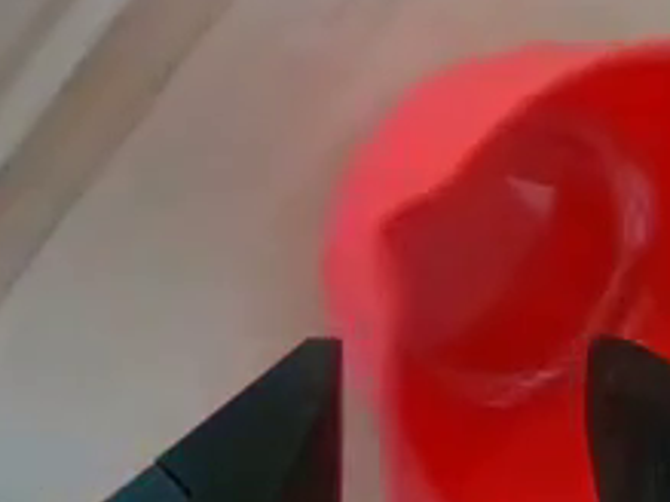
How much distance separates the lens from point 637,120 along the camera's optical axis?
0.519 feet

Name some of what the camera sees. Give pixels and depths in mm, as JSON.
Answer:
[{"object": "red cup", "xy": [613, 280], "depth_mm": 177}]

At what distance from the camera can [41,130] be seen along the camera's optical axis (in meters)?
0.156

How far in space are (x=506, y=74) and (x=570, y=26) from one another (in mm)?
40

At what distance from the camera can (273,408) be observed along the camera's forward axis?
0.283 feet

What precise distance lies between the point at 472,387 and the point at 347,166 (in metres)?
0.045

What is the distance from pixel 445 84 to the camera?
162 millimetres

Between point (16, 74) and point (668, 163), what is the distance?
0.345 ft

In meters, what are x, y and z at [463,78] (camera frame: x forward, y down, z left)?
(0.160, -0.028, -0.021)

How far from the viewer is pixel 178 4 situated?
0.515ft

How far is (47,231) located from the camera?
0.528 ft

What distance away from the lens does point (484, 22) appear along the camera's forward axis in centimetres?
17.2

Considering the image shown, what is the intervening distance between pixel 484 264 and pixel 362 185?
0.091 feet

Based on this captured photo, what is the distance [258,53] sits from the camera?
163mm

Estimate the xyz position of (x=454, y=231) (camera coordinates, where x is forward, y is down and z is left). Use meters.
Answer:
(0.166, -0.003, -0.020)
